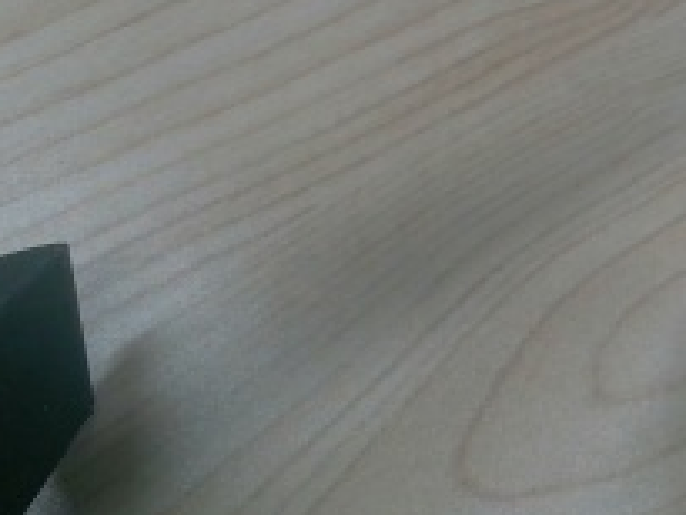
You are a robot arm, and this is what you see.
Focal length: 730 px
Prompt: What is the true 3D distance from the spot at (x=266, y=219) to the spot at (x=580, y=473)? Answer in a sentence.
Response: In the real scene, the spot at (x=266, y=219) and the spot at (x=580, y=473) are separated by 5.7 centimeters, point to point.

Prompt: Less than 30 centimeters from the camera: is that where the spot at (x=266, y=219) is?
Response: Yes

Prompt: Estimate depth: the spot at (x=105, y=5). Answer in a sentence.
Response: The depth of the spot at (x=105, y=5) is 12.9 centimeters.

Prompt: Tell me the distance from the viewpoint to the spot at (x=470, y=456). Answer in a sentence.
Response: The spot at (x=470, y=456) lies at roughly 9.3 centimeters from the camera.

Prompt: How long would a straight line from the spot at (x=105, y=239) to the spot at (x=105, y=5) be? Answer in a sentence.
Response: Taking depth into account, the spot at (x=105, y=239) and the spot at (x=105, y=5) are 4.6 centimeters apart.

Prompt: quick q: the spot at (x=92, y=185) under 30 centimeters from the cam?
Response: Yes

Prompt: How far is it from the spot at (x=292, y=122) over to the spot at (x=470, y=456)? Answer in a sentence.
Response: Taking depth into account, the spot at (x=292, y=122) and the spot at (x=470, y=456) are 5.8 centimeters apart.

